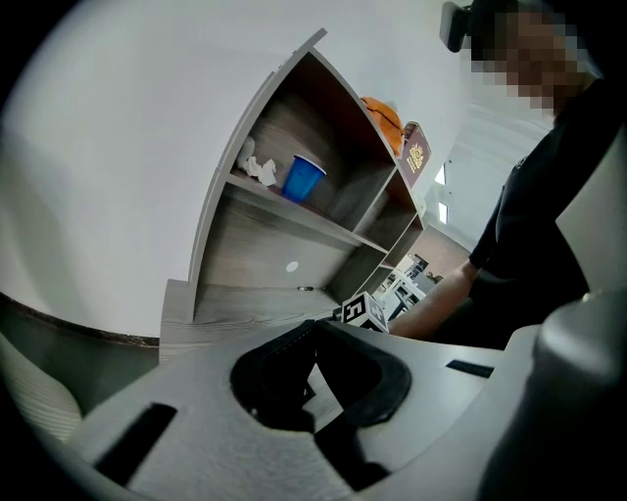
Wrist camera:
Tell me which of the point at (354, 281) and the blue cup located at (304, 179) is more distant from the lens.
Answer:
The point at (354, 281).
Tell me which of the point at (190, 155) and the point at (289, 126) is more distant from the lens.
Answer:
The point at (289, 126).
Tell me which of the point at (184, 179) and the point at (324, 181) is more distant from the lens.
Answer:
The point at (324, 181).
Tell me which of the point at (369, 301) and the point at (385, 190) is more distant from the lens.
Answer:
The point at (385, 190).
How far do you reckon the point at (354, 281) is from the blue cup located at (304, 179)? Use centimetres.
Answer:
Around 54 cm.
